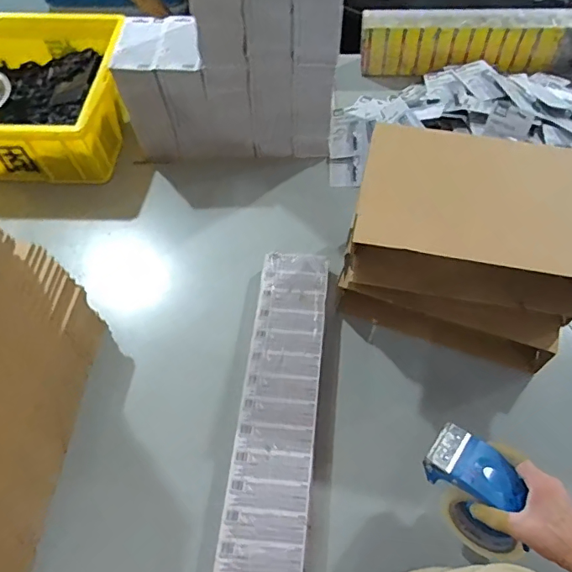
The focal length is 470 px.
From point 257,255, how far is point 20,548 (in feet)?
1.742

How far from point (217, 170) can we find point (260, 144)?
4.38 inches

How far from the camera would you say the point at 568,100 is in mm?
900

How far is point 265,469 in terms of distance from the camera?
2.058 feet

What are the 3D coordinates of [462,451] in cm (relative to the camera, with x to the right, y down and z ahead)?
(20.9, 19.6, 53.2)

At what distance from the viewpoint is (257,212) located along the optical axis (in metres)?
0.899

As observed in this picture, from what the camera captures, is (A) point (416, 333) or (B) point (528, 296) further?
(A) point (416, 333)

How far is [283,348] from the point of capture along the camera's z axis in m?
0.721

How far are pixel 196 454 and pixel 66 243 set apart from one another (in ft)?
1.598

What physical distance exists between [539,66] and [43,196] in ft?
3.606

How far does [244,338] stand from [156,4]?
3.105ft

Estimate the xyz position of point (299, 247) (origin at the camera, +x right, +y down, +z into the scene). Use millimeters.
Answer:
(25, -68, 844)

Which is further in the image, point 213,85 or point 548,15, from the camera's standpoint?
point 548,15

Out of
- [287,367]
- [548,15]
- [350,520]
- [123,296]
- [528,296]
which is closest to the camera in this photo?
[528,296]

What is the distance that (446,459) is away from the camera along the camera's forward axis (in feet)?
1.724

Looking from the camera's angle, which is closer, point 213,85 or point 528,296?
point 528,296

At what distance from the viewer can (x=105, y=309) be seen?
32.64 inches

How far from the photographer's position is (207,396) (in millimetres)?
733

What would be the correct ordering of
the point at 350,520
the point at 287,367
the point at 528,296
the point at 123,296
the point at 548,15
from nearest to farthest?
the point at 528,296, the point at 350,520, the point at 287,367, the point at 123,296, the point at 548,15

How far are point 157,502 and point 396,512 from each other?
335mm

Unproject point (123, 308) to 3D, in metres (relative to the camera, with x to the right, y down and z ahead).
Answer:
(-0.277, 0.041, 0.827)

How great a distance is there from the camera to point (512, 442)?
2.246 feet

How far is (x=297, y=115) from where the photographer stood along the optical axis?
2.976 feet
